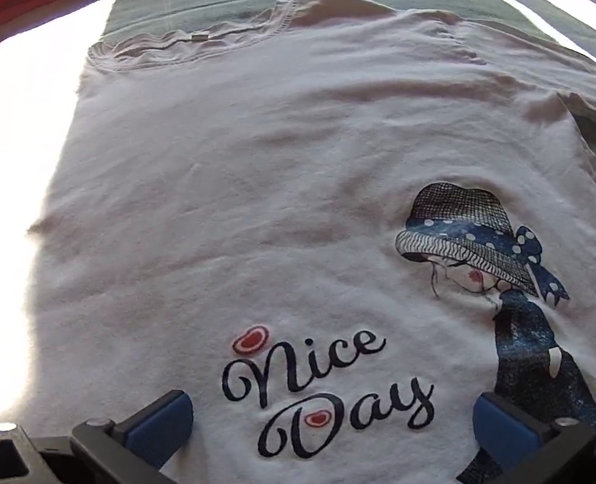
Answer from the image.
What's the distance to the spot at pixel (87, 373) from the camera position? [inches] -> 6.1 inches or so.
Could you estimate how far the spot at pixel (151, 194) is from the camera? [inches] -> Looks like 8.4 inches.
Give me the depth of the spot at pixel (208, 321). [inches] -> 6.6 inches or so.
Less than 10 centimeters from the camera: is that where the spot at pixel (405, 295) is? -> no
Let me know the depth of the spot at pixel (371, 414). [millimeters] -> Its depth is about 142 millimeters.
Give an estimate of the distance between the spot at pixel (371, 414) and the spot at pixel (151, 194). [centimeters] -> approx 15.1 centimeters
